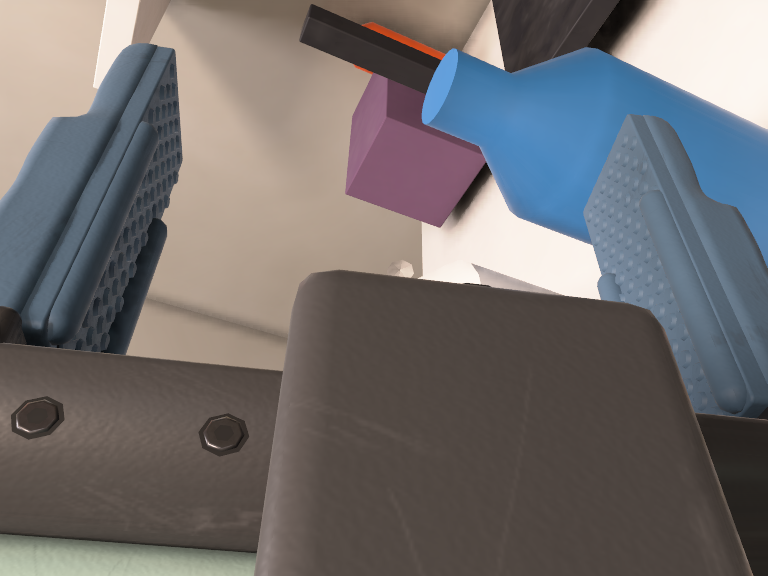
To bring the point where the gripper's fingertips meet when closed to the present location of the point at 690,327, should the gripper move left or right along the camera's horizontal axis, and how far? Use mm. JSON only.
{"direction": "right", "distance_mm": 45}

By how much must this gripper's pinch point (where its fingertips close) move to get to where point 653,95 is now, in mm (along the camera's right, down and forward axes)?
(136, -66, 206)

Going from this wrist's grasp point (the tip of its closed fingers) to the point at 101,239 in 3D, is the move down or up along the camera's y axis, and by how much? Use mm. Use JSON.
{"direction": "down", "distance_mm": 26}

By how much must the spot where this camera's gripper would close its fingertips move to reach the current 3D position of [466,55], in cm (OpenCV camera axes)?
(4.0, -8.7, 20.8)

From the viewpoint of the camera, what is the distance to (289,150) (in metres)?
1.246

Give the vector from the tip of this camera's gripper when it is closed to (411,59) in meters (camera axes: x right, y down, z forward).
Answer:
(0.024, -0.188, 0.520)

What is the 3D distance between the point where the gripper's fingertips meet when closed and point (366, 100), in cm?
83.5

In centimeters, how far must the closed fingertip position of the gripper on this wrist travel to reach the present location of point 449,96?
21.3

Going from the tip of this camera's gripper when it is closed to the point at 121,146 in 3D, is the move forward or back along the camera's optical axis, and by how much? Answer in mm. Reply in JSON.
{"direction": "back", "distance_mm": 40}

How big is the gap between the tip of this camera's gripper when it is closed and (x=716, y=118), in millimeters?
289

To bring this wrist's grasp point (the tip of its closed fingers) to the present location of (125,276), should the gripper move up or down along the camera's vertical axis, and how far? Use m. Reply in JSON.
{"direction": "down", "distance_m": 0.031}

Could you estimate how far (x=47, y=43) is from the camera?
1.105 m

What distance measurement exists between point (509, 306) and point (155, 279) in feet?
5.021

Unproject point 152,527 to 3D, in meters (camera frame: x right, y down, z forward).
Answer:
(-0.020, 0.021, 0.062)

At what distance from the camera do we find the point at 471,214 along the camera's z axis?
2.990 ft

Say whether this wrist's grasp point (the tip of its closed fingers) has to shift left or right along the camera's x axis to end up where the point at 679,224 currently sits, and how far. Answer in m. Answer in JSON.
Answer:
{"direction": "right", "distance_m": 0.049}

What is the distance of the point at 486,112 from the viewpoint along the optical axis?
36.2 centimetres

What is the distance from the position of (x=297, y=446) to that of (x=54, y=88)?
129.1 cm

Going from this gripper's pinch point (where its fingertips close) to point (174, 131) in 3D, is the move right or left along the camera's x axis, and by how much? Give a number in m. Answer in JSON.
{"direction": "left", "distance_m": 0.046}

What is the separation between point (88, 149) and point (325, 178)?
1.194 meters
